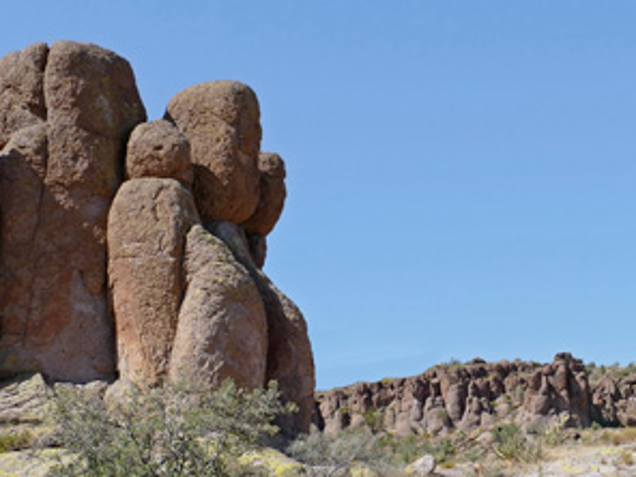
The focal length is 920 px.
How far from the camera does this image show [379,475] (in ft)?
69.3

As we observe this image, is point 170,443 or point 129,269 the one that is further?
point 129,269

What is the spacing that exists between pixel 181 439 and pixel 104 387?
980 cm

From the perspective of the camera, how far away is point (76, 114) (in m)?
26.8

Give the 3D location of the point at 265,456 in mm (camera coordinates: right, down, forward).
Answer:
(-1080, 4554, 18861)

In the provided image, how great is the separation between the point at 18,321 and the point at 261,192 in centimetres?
848

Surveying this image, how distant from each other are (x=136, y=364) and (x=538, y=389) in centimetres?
4540

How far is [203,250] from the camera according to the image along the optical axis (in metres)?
24.7

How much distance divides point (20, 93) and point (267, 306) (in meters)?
9.32

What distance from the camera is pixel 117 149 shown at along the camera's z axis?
27.1m

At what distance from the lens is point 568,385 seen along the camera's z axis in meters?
64.9

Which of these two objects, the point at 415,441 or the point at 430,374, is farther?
the point at 430,374

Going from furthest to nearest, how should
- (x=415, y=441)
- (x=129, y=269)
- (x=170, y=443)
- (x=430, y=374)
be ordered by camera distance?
(x=430, y=374) > (x=415, y=441) > (x=129, y=269) > (x=170, y=443)

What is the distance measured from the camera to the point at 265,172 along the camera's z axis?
98.2ft

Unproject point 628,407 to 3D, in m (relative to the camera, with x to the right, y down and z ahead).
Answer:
(23.49, 12.70, 66.27)

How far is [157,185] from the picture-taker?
25.6 metres

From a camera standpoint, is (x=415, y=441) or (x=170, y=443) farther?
(x=415, y=441)

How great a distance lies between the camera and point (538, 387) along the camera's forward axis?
64.0 m

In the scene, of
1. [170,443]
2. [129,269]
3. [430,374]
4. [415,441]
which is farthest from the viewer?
[430,374]

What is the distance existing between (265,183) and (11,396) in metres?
10.5

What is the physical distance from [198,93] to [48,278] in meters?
6.99

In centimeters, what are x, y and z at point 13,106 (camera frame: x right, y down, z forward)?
(-854, -361, 2801)

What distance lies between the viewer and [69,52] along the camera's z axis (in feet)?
90.2
